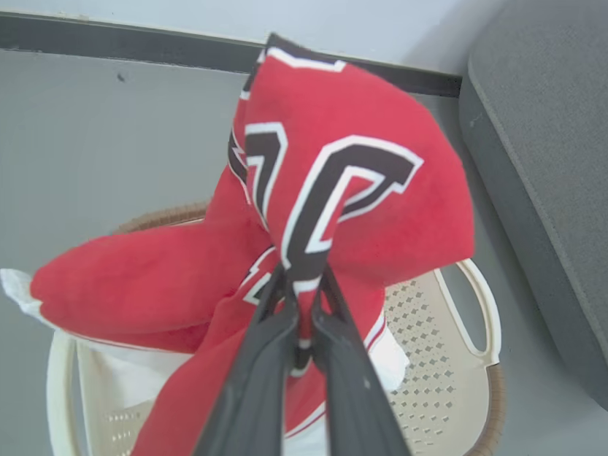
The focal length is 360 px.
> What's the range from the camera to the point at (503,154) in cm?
around 48.1 cm
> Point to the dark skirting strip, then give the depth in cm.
(14,36), 41.8 cm
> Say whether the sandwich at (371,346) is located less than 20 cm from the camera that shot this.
This image doesn't seem to have a sandwich in it.
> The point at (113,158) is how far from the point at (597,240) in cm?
around 54.3 cm
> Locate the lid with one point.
I can't find the lid in this picture.
